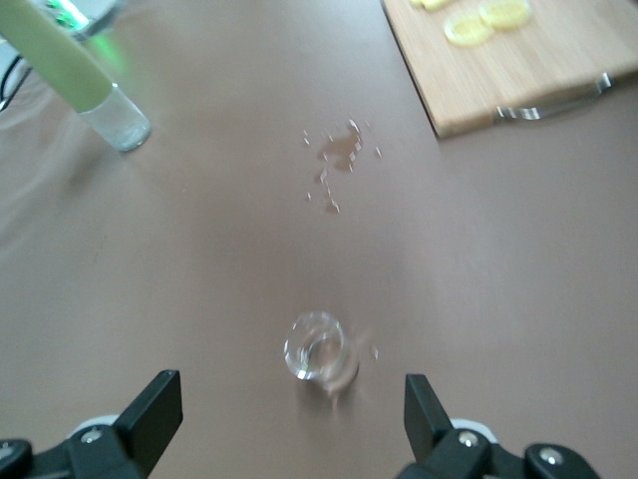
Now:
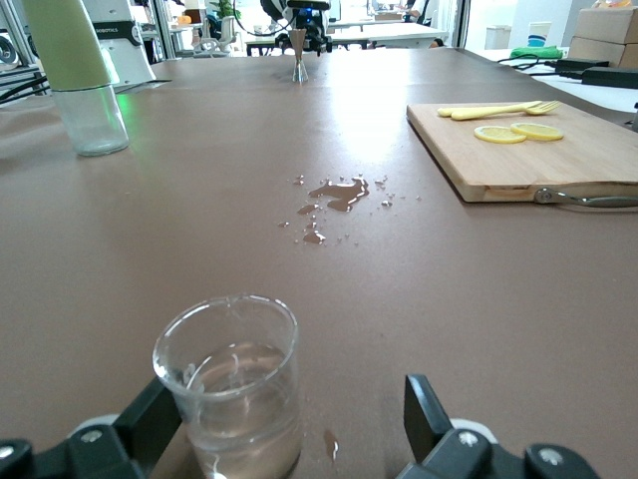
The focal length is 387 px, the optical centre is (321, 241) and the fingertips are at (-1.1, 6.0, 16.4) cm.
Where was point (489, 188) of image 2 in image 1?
[455, 123]
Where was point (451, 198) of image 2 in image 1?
[427, 133]
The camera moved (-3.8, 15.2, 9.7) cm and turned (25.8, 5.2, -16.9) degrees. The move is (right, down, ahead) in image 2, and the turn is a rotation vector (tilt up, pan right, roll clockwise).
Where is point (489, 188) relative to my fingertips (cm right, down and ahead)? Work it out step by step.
In image 1: (455, 123)
Lens distortion: small
With the camera's turn undone = (455, 123) rotated by (-25.8, -5.2, 16.9) degrees = (417, 337)
Shift in y = 337 - 188 = 149 px
Pixels from centre = 337 - 241 = 96 px
Depth = (focal length × move down - pixels from centre × move ahead) / shift = (387 × 15.2 - 96 × 9.7) / 149 = (5882.4 - 931.2) / 149 = 4951.2 / 149 = 33.2 cm
Right of the camera = (x - centre x) × depth / focal length = (489 - 321) × 33.2 / 387 = 14.4 cm
Down from the camera = (y - centre y) × depth / focal length = (188 - 241) × 33.2 / 387 = -4.5 cm
Offset = (right, down, depth) - fingertips = (14.4, -4.5, 33.2) - (-1.1, 6.0, 16.4) = (15.5, -10.5, 16.8) cm
Between the fingers? no
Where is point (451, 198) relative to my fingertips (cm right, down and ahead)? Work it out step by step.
In image 1: (427, 133)
Lens distortion: small
With the camera's turn undone = (427, 133) rotated by (-25.8, -5.2, 16.9) degrees = (390, 338)
Shift in y = 338 - 198 = 140 px
Pixels from centre = 338 - 241 = 97 px
Depth = (focal length × move down - pixels from centre × move ahead) / shift = (387 × 15.2 - 97 × 9.7) / 140 = (5882.4 - 940.9) / 140 = 4941.5 / 140 = 35.3 cm
Right of the camera = (x - centre x) × depth / focal length = (451 - 321) × 35.3 / 387 = 11.9 cm
Down from the camera = (y - centre y) × depth / focal length = (198 - 241) × 35.3 / 387 = -3.9 cm
Offset = (right, down, depth) - fingertips = (11.9, -3.9, 35.3) - (-1.1, 6.0, 16.4) = (13.0, -9.9, 18.9) cm
Between the fingers? no
